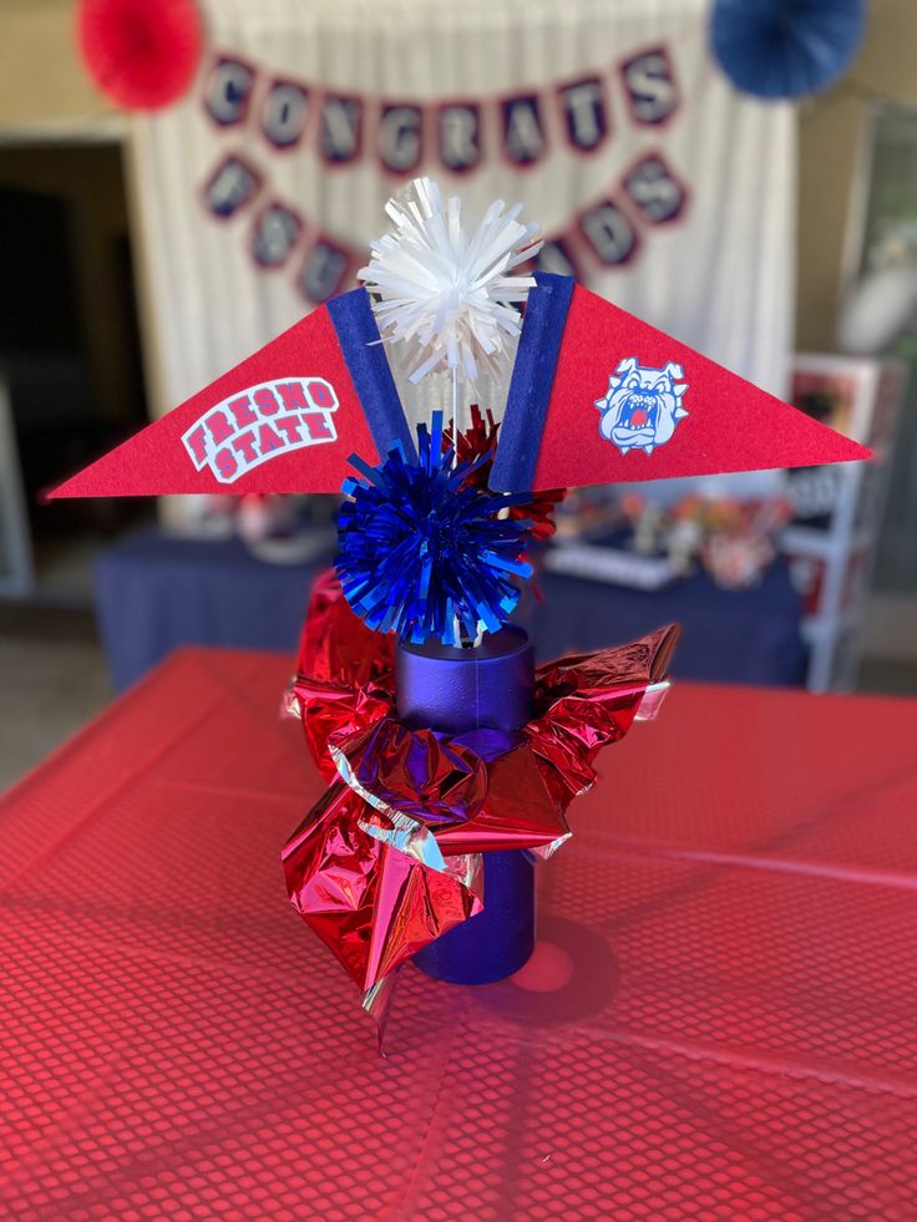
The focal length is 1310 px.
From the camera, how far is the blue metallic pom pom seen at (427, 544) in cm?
approximately 67.7 cm
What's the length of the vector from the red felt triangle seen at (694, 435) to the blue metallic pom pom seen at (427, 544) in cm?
approximately 16.1 cm
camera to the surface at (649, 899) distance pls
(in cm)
approximately 85.7 cm
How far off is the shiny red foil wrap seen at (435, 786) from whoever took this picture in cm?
approximately 70.3 cm
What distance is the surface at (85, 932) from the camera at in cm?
approximately 82.7 cm
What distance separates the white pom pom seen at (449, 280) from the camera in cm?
approximately 69.6 cm
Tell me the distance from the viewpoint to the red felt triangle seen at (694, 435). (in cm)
approximately 71.4 cm
